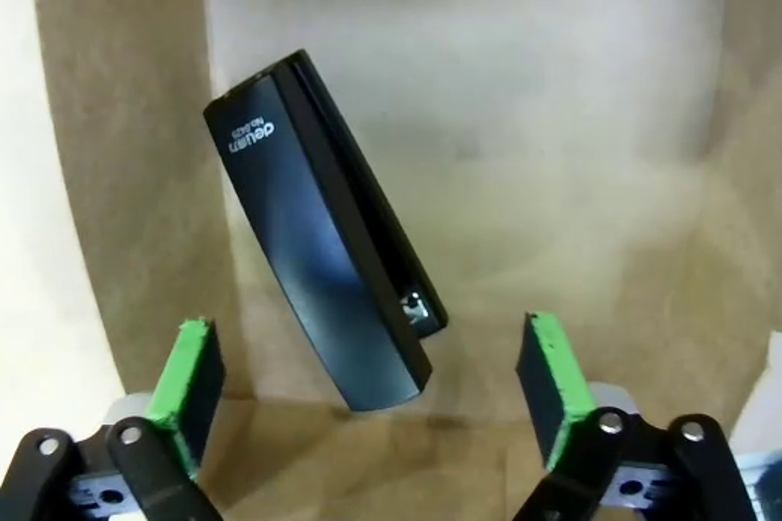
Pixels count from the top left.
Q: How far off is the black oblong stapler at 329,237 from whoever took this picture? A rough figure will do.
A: Somewhere near 17 centimeters.
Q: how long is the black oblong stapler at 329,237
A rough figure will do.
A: Around 11 centimeters, longest side.
